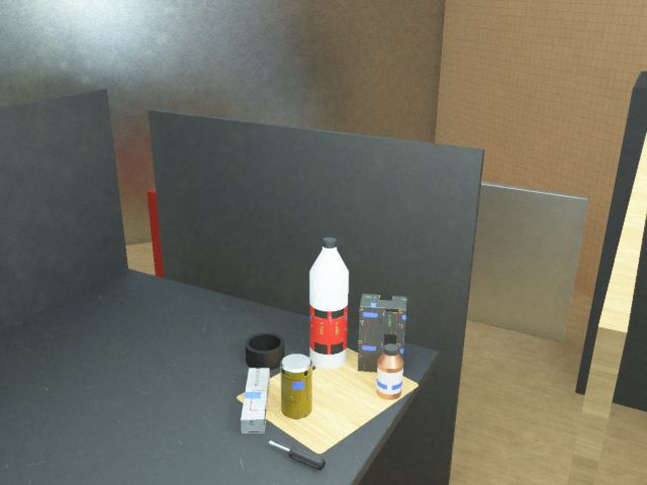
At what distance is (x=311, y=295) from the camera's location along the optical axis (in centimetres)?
144.2

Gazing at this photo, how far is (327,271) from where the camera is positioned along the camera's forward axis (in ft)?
4.60

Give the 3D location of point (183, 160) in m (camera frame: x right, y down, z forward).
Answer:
(-0.441, -0.259, 1.997)

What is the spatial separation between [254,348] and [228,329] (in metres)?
0.14

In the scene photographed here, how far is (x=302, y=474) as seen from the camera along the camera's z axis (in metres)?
1.17

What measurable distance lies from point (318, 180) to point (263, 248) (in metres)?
0.31

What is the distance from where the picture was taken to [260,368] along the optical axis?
4.685 feet

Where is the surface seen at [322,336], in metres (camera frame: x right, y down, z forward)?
(-0.001, 0.217, 1.458)

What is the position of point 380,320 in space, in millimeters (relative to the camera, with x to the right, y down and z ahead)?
(128, 176, 1425)

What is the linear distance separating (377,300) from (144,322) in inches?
25.68

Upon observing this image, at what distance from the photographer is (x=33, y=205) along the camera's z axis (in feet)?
5.45

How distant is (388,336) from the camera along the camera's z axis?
4.716 ft

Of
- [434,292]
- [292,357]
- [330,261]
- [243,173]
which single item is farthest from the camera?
[243,173]

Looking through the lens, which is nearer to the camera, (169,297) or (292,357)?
(292,357)

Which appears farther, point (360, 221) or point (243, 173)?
point (243, 173)

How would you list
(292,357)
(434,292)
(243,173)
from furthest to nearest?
1. (243,173)
2. (434,292)
3. (292,357)

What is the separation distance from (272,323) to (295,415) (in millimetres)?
411

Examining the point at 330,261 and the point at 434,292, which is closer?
the point at 330,261

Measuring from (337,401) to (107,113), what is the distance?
106.9 cm

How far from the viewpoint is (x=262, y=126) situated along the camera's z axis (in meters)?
1.82

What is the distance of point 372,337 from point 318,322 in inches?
4.99

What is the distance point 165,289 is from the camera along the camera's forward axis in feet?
6.13

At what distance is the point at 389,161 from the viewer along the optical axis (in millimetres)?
1667
